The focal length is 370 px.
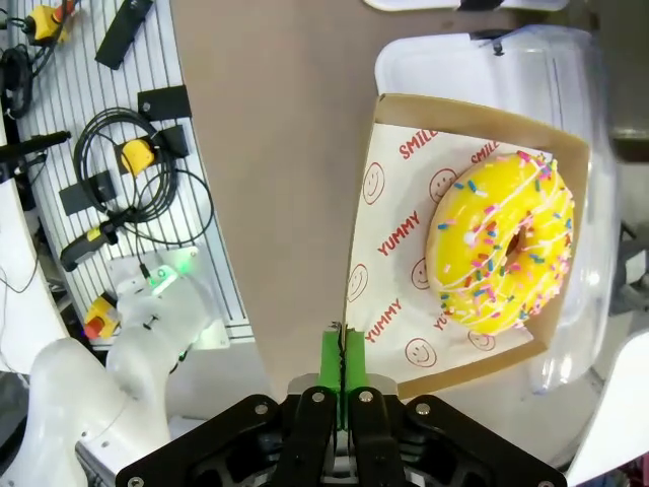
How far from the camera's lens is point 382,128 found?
0.449ft

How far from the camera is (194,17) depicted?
404 mm

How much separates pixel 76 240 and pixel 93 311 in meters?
0.161

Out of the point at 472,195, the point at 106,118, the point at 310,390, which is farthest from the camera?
the point at 106,118

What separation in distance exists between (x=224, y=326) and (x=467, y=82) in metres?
0.641

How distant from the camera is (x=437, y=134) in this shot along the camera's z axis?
5.57 inches

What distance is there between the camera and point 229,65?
43.0cm

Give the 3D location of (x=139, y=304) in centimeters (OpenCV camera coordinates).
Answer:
(-34.1, 9.7, 61.1)

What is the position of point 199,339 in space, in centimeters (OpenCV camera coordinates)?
(-27.4, 19.0, 75.1)

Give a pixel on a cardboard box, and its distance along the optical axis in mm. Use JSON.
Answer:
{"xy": [395, 203], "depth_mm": 145}

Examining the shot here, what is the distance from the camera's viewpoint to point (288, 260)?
52.9 centimetres

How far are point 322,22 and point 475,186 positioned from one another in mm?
378

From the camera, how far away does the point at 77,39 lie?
1.751ft

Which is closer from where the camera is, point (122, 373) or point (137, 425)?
point (137, 425)

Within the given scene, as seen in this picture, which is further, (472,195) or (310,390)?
(472,195)

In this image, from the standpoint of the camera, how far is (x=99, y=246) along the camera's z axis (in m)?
0.654

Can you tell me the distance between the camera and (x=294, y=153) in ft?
1.546

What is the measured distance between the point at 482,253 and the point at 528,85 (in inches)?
15.85

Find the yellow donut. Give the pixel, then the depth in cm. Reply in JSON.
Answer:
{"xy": [502, 245], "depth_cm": 14.3}
